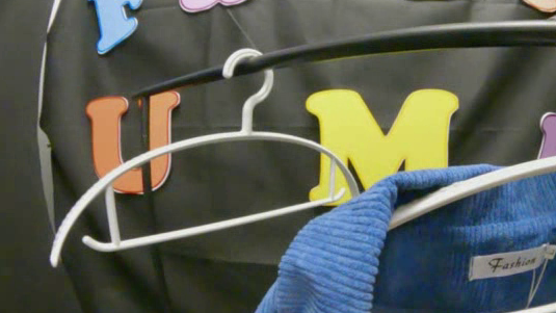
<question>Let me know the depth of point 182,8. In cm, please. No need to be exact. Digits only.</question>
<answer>69</answer>
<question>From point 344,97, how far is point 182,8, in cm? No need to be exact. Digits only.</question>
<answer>45</answer>
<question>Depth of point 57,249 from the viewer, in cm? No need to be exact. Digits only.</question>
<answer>18</answer>
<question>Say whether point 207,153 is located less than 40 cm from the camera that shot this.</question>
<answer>no</answer>
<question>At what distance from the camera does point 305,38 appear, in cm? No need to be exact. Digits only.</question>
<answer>67</answer>
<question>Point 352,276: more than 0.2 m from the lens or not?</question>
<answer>no</answer>
